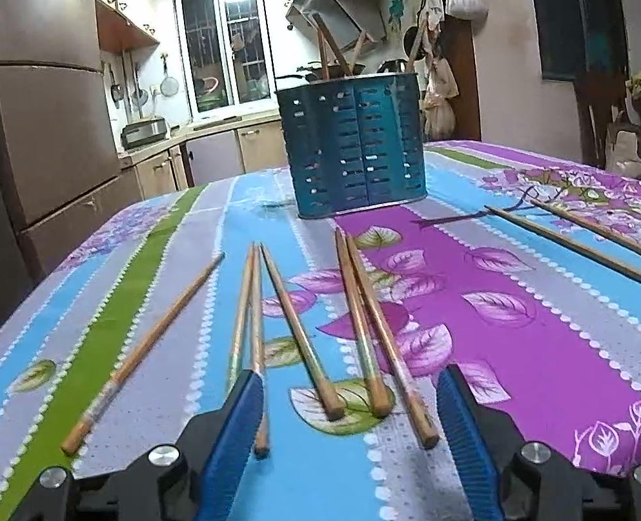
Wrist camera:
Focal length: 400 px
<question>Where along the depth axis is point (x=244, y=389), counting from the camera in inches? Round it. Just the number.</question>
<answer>4</answer>
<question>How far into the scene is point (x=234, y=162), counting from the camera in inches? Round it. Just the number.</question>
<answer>115</answer>
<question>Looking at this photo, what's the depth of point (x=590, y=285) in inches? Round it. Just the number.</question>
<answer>8</answer>
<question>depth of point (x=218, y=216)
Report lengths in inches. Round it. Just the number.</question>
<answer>19</answer>
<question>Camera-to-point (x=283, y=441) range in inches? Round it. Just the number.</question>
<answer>6</answer>
